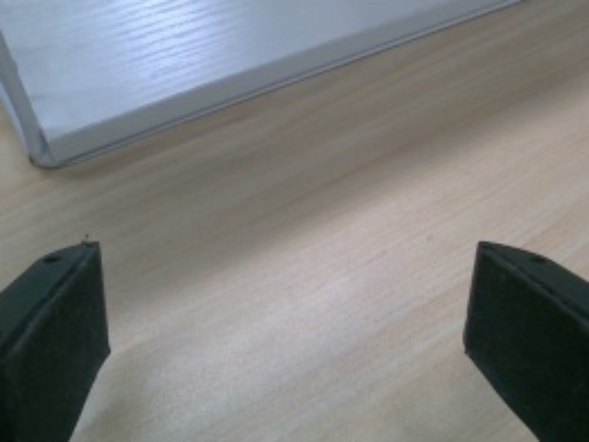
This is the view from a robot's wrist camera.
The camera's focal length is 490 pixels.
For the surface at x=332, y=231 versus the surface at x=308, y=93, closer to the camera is the surface at x=332, y=231.
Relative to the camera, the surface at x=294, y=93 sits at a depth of 178 millimetres.
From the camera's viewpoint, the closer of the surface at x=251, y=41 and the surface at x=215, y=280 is the surface at x=215, y=280.
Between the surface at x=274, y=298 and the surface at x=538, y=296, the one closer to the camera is the surface at x=538, y=296.
